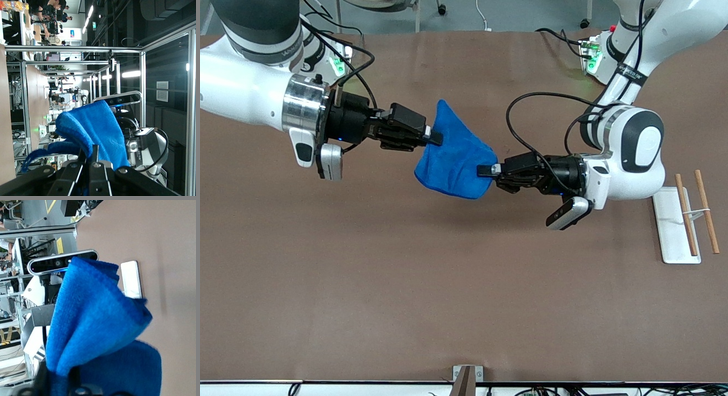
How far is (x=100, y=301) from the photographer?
13.9cm

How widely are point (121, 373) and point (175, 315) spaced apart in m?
0.69

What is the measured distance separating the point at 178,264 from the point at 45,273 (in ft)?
1.77

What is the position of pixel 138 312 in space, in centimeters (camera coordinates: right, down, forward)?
(2.4, 0.9, 14.0)

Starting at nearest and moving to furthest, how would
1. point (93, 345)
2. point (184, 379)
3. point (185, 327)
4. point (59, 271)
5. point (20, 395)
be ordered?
point (20, 395), point (93, 345), point (59, 271), point (185, 327), point (184, 379)

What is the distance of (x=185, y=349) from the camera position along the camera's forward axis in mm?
793

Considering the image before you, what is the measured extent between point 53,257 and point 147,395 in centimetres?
24.7

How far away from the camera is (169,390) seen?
0.91m

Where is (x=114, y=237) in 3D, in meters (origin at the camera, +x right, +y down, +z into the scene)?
(0.076, -0.282, 1.069)

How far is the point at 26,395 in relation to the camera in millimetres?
112

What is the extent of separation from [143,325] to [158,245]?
73.0cm

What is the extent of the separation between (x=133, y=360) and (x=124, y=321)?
4.1 centimetres

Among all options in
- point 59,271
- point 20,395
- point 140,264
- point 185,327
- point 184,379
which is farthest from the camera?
point 140,264

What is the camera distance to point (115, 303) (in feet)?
0.45

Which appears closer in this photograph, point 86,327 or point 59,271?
point 86,327

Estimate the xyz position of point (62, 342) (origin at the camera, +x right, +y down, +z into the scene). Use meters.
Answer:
(-0.022, 0.028, 0.144)

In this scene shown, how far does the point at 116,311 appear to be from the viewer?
138 mm

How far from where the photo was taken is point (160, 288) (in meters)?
0.85

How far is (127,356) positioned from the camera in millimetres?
162

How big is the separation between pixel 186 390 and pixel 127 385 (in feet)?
2.54

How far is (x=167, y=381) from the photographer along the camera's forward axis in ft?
2.99

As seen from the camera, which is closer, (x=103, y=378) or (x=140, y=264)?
(x=103, y=378)

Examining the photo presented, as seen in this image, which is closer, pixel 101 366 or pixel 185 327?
pixel 101 366
